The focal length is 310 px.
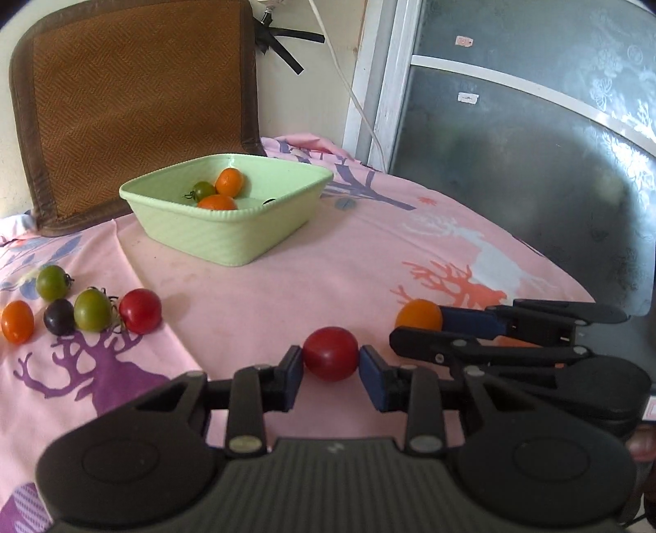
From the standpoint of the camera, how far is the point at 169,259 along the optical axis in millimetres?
230

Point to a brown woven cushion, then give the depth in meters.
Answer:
(131, 102), 0.296 meters

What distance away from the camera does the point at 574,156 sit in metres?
0.355

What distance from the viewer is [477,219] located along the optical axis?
0.409 metres

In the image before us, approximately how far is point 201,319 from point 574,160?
0.558 metres

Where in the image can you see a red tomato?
(330, 352)

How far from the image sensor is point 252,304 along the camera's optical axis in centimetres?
20.1

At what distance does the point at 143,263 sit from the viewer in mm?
219

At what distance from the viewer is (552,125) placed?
361mm

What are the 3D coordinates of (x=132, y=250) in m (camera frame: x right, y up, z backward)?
(-0.184, 0.029, -0.233)

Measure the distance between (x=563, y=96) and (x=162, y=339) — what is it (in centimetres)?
60.5

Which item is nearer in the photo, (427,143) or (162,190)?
(162,190)

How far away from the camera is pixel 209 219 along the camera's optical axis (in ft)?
0.615

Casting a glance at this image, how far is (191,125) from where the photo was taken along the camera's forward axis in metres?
0.382

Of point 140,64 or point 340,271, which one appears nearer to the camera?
point 340,271

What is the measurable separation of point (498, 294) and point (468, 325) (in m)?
0.106

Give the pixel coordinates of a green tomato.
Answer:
[203,190]

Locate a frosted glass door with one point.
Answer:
(533, 143)

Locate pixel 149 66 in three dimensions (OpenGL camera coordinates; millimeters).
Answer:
(-257, 298, -283)

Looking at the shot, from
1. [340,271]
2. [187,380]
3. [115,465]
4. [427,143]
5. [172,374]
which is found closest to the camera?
[115,465]

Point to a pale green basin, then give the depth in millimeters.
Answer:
[229,242], 210 millimeters

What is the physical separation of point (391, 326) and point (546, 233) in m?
0.438
